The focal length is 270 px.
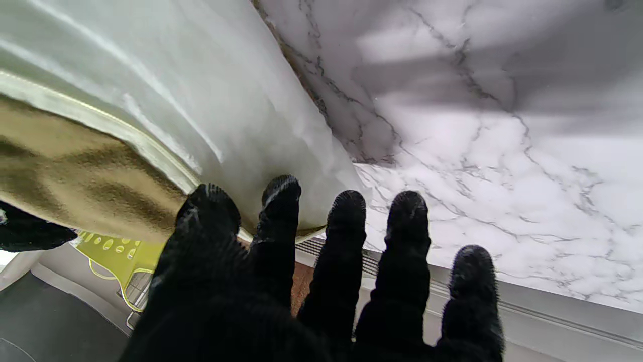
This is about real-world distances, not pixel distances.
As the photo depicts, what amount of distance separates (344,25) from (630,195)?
206mm

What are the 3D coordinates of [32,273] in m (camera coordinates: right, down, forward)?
(-0.833, 0.241, 0.792)

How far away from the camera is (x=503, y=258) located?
1.075 feet

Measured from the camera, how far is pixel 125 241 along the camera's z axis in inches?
16.08

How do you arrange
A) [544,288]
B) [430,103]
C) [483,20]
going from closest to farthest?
[483,20], [430,103], [544,288]

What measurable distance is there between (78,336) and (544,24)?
987mm

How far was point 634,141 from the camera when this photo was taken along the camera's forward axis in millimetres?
137

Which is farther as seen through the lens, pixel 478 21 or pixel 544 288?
pixel 544 288

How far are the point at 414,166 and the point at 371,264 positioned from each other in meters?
0.346

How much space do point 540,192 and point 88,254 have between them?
0.536m

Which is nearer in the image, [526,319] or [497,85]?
[497,85]

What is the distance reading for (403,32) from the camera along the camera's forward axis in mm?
131

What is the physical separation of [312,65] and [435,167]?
4.81 inches

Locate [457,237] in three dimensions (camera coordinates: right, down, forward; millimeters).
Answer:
(166, 54, 320)

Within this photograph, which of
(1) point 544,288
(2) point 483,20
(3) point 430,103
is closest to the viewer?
(2) point 483,20

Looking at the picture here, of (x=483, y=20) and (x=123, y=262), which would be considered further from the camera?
(x=123, y=262)

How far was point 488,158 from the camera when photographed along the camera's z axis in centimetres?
18.6

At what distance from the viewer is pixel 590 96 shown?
0.126 m

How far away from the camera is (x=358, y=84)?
169mm

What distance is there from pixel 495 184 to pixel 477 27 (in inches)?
5.18

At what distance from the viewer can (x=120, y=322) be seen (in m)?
0.679

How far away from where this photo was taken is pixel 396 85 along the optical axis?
160 mm

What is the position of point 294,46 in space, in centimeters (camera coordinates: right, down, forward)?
(-1.3, -8.5, 16.0)
